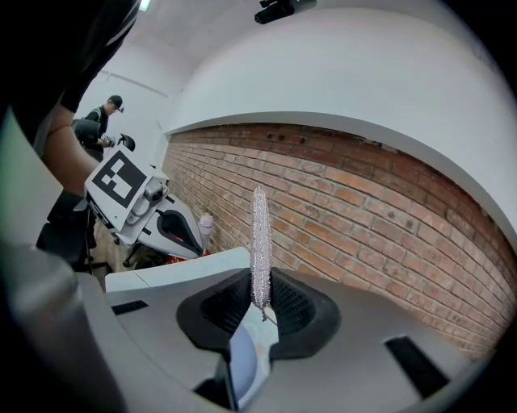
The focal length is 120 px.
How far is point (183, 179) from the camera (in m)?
1.196
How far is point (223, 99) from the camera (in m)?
0.665
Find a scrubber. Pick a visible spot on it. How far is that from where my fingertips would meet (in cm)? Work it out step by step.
Where the fingertips would meet: at (252, 265), depth ≈ 10.7 cm
Scrubber: at (259, 243), depth ≈ 11.4 cm
Forward = object depth - fingertip depth = 11.4 - 10.7 = 0.7 cm
Right of the fingertips ≈ 0.7 cm
Down from the fingertips ≈ -2.0 cm
Distance = sqrt(forward^2 + right^2 + down^2) = sqrt(0.7^2 + 0.7^2 + (-2.0)^2) = 2.2 cm
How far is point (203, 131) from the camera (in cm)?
103.4
